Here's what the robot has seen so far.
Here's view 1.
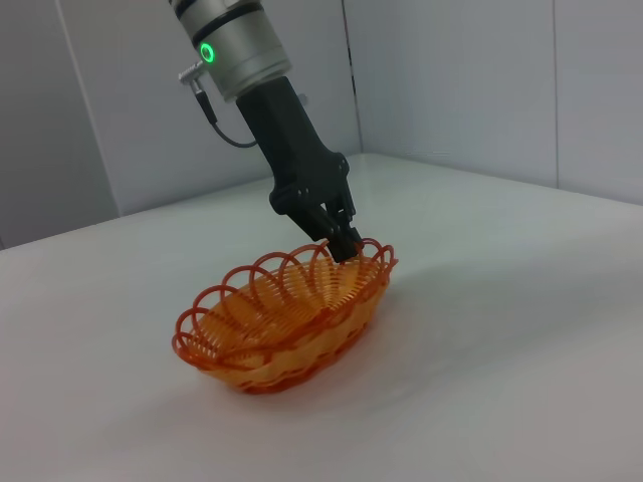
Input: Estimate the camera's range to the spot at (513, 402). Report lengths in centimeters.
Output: 32.9 centimetres.
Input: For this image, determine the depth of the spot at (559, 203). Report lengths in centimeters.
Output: 62.3 centimetres.
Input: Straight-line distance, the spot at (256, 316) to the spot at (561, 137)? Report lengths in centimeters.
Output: 39.1 centimetres.
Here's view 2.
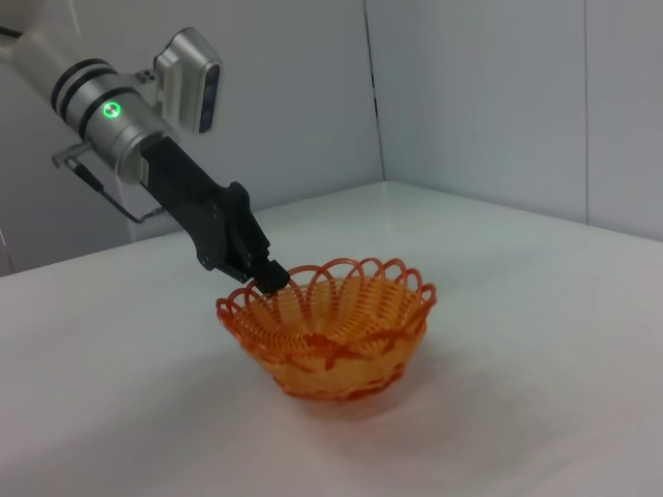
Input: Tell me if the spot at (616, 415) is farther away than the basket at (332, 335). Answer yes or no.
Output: No.
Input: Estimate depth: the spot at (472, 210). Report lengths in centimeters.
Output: 76.1 centimetres.
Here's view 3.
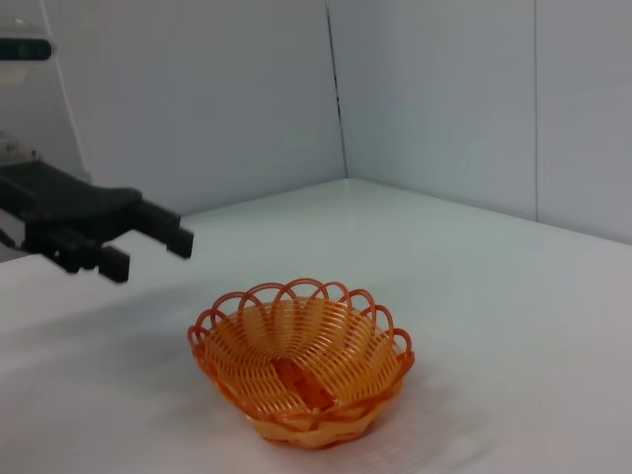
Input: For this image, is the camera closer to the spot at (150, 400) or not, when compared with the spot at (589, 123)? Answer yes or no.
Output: Yes.
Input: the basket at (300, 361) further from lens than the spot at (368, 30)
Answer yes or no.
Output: No.
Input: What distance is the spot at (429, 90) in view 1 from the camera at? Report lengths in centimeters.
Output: 80.7 centimetres.
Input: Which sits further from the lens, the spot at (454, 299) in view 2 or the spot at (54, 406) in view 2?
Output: The spot at (454, 299) in view 2.
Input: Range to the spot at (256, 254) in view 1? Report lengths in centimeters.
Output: 61.5 centimetres.
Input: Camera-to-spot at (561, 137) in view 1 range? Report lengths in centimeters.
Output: 63.6 centimetres.
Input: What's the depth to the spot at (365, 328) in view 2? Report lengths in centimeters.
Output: 43.1 centimetres.
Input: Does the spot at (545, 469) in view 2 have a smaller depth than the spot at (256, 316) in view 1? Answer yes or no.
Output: Yes.
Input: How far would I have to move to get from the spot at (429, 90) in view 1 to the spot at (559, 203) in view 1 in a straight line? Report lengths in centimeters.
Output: 26.4 centimetres.
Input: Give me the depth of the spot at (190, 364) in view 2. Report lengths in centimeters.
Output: 46.5 centimetres.
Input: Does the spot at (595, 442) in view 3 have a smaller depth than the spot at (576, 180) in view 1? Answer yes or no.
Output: Yes.
